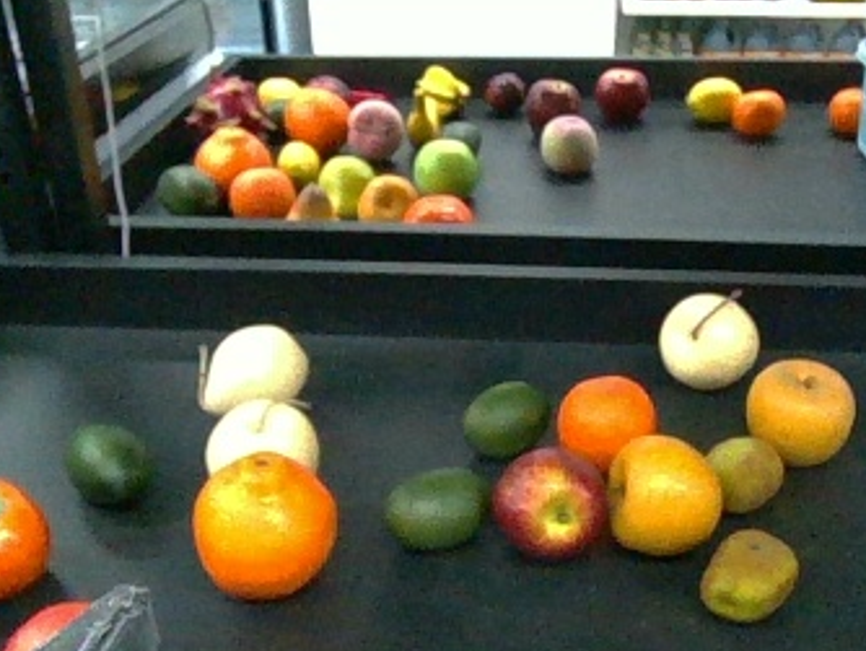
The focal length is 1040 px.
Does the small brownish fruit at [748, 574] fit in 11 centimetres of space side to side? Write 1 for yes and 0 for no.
1
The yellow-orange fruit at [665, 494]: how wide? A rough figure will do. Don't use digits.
eight centimetres
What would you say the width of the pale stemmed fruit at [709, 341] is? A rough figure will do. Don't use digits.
nine centimetres
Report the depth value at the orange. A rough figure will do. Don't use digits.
seventy-nine centimetres
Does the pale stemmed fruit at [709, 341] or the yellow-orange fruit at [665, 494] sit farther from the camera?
the pale stemmed fruit
